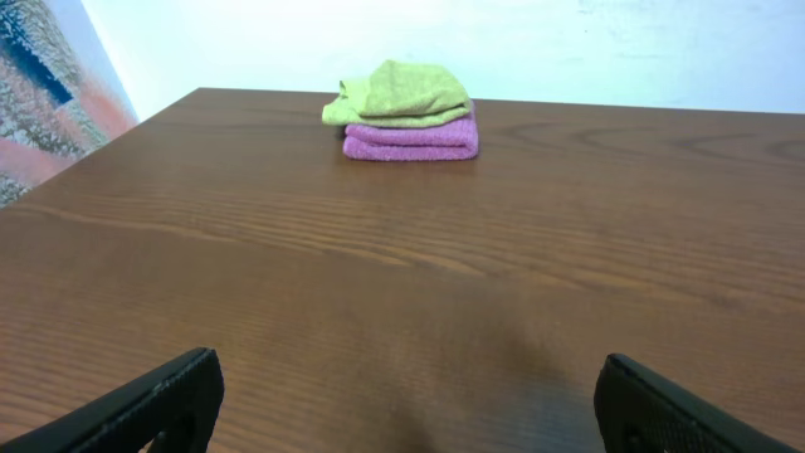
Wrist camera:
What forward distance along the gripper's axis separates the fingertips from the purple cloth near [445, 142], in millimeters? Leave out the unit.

366

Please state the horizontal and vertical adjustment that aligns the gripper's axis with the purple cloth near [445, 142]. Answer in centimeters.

4.4 right / 4.0 down

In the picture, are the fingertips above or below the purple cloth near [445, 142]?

below

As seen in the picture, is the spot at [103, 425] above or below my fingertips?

below

